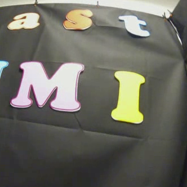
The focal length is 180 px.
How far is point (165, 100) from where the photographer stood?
980mm

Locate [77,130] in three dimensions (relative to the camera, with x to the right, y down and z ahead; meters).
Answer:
(-0.071, 0.196, 0.841)

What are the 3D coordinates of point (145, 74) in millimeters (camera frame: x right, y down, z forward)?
(306, -138, 1062)

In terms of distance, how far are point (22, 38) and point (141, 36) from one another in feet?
2.742

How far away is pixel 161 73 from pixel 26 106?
0.819 m

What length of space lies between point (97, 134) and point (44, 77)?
466 mm

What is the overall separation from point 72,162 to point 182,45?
122.2cm

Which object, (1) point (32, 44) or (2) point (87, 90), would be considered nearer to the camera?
(2) point (87, 90)

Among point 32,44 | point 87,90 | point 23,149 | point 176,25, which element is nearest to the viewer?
point 23,149

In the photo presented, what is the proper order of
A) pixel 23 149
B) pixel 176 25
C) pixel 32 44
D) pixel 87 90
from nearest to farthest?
pixel 23 149 < pixel 87 90 < pixel 32 44 < pixel 176 25

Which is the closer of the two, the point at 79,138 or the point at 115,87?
the point at 79,138

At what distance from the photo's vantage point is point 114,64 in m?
1.087

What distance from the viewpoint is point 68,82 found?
3.248 ft

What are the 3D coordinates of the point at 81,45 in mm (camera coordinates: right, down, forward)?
(-65, -363, 1166)

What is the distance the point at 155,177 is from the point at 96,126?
1.309ft

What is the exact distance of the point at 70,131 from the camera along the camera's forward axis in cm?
83.3

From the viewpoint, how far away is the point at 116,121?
2.898ft

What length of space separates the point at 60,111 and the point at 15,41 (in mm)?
738

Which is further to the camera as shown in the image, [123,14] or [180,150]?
[123,14]

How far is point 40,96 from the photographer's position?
93.8 cm

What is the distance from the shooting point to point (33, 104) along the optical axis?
911 mm

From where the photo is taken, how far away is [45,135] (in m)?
0.815

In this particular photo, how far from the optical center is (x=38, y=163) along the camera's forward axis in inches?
29.02
